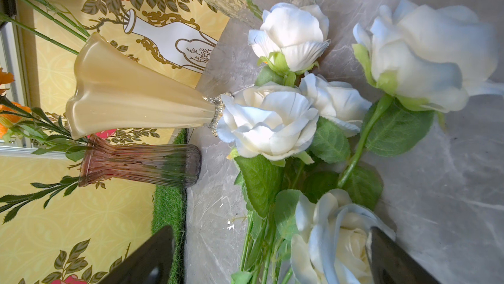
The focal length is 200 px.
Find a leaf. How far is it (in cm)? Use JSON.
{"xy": [330, 144], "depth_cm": 18.0}
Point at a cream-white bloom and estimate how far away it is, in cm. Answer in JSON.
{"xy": [433, 50], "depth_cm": 10.9}
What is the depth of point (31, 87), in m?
0.550
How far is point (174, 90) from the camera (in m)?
0.338
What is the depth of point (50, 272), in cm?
56.2
